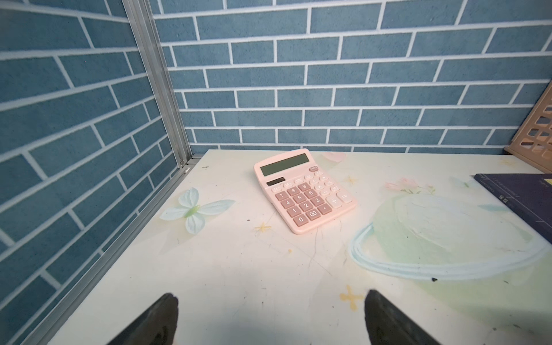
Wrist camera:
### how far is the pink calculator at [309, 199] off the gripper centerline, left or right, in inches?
Just about 2.4 in right.

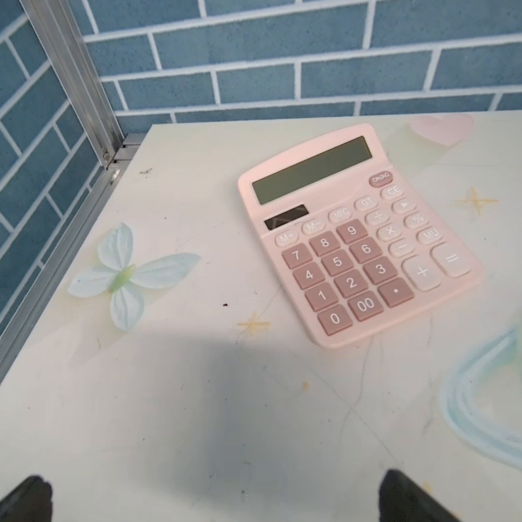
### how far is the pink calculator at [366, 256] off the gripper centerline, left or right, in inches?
Just about 4.0 in right.

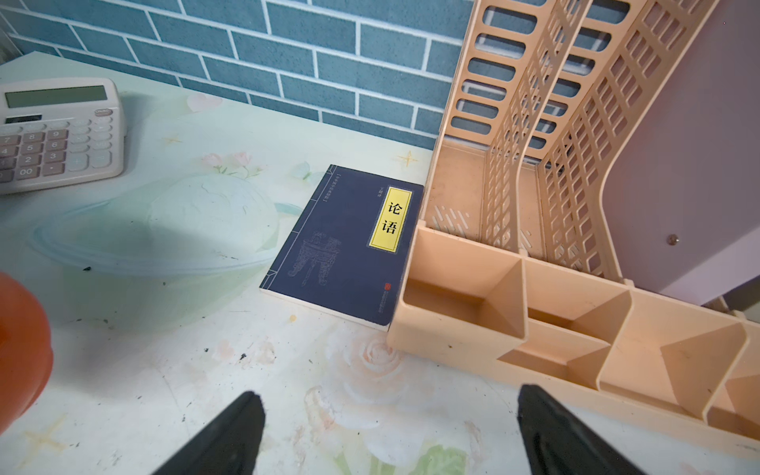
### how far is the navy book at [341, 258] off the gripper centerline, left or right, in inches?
Just about 1.9 in left.

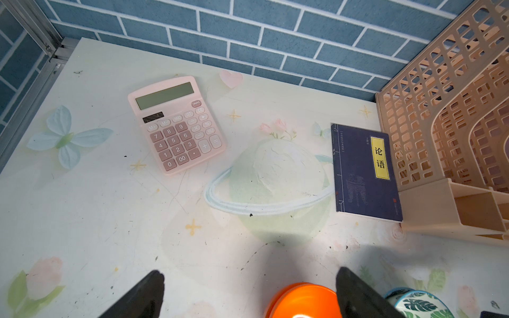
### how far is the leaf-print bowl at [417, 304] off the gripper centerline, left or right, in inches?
Just about 9.5 in right.

